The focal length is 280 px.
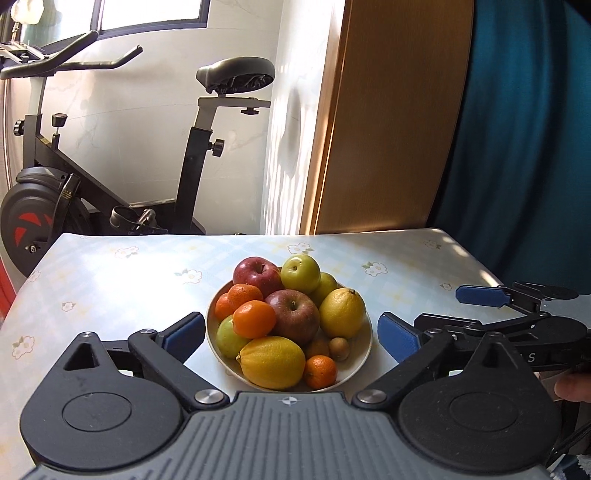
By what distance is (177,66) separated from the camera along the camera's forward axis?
2.500 ft

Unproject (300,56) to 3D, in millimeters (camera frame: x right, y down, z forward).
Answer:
(25, -495, 581)

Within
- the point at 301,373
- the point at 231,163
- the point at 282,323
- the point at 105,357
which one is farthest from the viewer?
the point at 231,163

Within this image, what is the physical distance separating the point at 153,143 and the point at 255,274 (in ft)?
2.856

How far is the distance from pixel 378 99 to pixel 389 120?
0.165 ft

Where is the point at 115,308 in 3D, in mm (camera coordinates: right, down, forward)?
(-238, 79, 314)

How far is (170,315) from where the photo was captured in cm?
32.5

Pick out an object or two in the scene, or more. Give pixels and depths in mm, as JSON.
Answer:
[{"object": "bowl", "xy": [360, 364], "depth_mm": 270}, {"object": "tabletop", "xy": [111, 281], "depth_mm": 354}]

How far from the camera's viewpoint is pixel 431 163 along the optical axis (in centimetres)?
54.5

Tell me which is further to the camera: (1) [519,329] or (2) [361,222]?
(2) [361,222]

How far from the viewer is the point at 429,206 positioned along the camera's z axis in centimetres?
61.9

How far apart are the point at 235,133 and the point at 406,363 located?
3.446 feet

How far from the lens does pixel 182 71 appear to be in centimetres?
77.8

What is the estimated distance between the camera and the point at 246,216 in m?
1.191

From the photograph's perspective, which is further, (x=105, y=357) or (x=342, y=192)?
(x=342, y=192)

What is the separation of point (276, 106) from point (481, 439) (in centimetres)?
97.5

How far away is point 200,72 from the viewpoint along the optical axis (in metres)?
0.599

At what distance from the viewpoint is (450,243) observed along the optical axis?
1.885 ft
